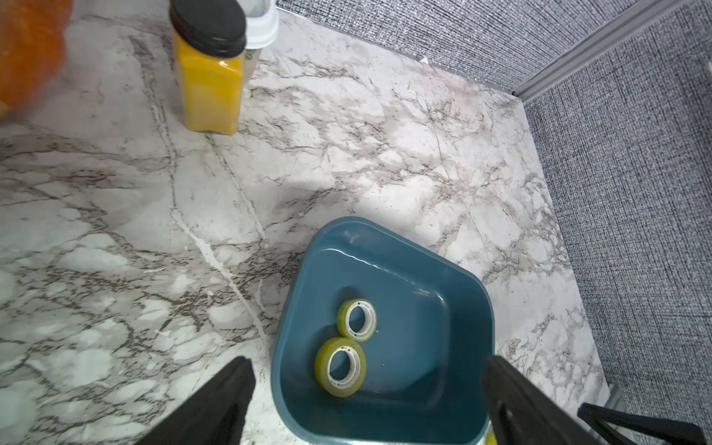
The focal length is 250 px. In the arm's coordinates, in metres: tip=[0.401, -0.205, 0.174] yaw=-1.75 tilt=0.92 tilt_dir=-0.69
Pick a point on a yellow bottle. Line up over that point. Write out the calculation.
Yellow bottle: at (208, 22)
Going straight down, the gripper lands at: (268, 333)
Offset right in the picture: about -0.076 m
Offset up in the picture: about 0.173 m
Picture right, in the arm's axes = (cos(yaw), sin(yaw)) = (cos(-1.75), sin(-1.75)) = (-0.178, -0.984)
Picture up, in the arm's axes = (-sin(yaw), cos(yaw)) = (0.984, -0.178)
Move = offset right * picture right + offset up * picture up = -0.076 * (-0.178, -0.984) + 0.173 * (0.984, -0.178) = (0.184, 0.044) m
Goal = tip + move = (0.401, -0.205) + (0.184, 0.044) = (0.585, -0.161) m
Length of the move = sqrt(0.184^2 + 0.044^2) = 0.189 m
Already lined up (within 0.02 m)? 0.189 >= 0.02, so no
